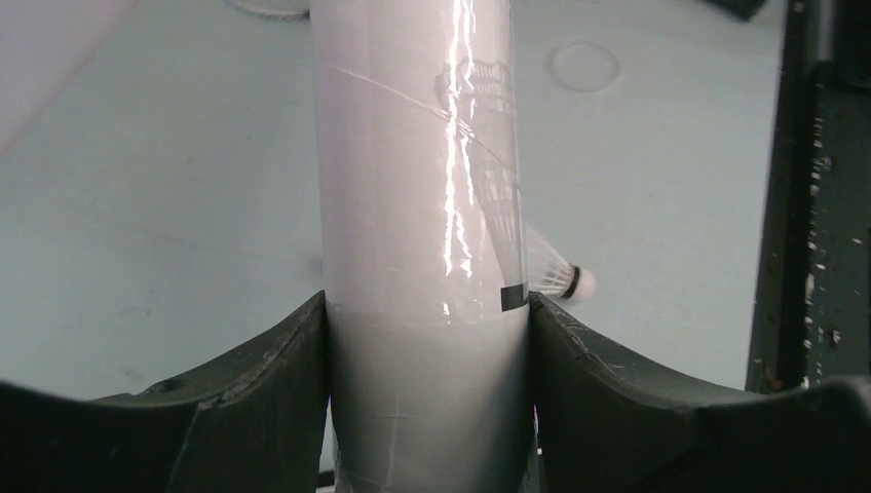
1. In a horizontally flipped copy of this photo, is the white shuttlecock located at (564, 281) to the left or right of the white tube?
left
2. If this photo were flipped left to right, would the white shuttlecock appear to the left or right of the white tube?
left
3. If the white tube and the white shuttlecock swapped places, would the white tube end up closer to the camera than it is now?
no
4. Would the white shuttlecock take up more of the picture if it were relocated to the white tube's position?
yes
